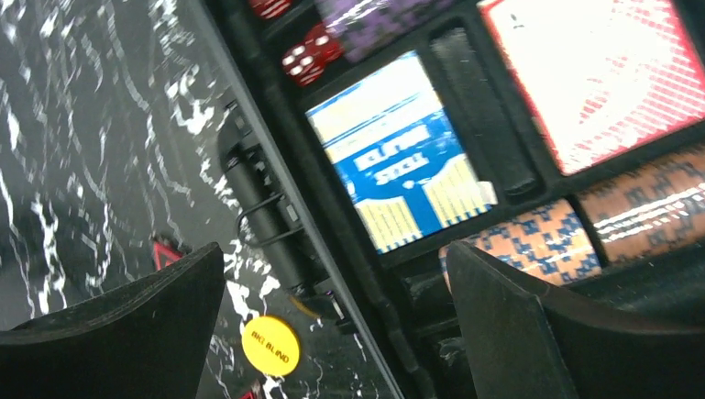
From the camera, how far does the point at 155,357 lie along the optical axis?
91 mm

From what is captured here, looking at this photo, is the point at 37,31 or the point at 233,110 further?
the point at 37,31

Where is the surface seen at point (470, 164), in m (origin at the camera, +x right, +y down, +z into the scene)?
(0.060, -0.018, 0.204)

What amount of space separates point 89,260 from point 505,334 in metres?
0.361

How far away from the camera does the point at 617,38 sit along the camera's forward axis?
0.575ft

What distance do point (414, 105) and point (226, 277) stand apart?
19.3cm

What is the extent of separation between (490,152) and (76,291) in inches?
14.50

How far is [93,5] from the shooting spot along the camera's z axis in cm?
28.6

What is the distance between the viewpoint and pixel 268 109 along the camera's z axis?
0.215 m

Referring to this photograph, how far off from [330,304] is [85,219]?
0.239 meters

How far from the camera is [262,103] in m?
0.214

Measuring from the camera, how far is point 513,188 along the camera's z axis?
8.69 inches

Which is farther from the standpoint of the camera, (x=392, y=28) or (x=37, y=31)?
(x=37, y=31)

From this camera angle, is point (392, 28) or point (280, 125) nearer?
point (392, 28)

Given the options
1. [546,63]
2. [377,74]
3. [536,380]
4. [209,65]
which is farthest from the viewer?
[209,65]

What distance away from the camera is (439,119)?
0.202 m

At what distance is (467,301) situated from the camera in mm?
126

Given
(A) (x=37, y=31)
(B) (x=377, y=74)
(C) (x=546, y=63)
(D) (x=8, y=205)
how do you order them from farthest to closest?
(D) (x=8, y=205) > (A) (x=37, y=31) > (B) (x=377, y=74) > (C) (x=546, y=63)

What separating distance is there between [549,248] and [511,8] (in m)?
0.112

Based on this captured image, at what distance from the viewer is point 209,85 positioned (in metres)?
0.272

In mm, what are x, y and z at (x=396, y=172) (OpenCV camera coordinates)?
(23, -14, 213)

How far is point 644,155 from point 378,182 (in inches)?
4.97

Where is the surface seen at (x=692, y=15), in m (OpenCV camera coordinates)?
(0.141, -0.076, 0.167)
